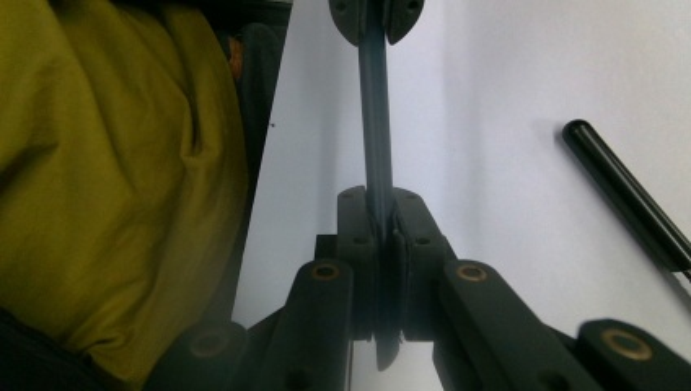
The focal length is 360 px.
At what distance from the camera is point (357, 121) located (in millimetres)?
177

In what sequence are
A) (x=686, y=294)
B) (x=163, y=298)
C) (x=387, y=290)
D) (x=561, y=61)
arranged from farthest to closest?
(x=163, y=298) → (x=561, y=61) → (x=686, y=294) → (x=387, y=290)

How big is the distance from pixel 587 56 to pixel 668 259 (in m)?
0.101

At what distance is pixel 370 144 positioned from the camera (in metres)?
0.088

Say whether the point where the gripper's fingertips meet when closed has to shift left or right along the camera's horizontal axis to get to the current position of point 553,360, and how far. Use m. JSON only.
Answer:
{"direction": "right", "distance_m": 0.019}

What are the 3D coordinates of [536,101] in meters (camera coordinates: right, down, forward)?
(0.094, -0.045, 0.172)

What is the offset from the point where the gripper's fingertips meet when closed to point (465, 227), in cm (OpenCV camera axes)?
(4.6, 0.9, 5.0)

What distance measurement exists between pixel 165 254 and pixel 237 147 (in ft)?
0.294

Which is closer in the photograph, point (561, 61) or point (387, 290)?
point (387, 290)

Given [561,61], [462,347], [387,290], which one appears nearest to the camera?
[462,347]

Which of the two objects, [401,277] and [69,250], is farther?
[69,250]

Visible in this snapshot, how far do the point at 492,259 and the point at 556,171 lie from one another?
2.03 inches

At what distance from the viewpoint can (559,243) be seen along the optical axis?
0.516ft

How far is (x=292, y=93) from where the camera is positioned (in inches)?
7.21

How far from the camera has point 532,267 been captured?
156mm

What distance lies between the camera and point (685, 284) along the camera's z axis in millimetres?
144

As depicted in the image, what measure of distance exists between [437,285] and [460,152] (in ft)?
0.354

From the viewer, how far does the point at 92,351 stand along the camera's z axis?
216mm

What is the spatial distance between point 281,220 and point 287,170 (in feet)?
0.083

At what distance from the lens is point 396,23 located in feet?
0.269

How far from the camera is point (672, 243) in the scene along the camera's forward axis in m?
0.144

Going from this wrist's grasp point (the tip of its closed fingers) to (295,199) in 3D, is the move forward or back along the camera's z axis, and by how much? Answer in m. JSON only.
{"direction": "forward", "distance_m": 0.059}

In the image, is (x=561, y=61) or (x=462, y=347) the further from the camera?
(x=561, y=61)

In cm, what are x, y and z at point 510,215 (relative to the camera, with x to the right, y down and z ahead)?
(7.6, 1.0, 16.2)

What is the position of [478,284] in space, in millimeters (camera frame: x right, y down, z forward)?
(24, 17, 64)

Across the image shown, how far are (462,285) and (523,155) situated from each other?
0.126m

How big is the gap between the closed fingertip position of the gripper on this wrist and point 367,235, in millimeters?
33
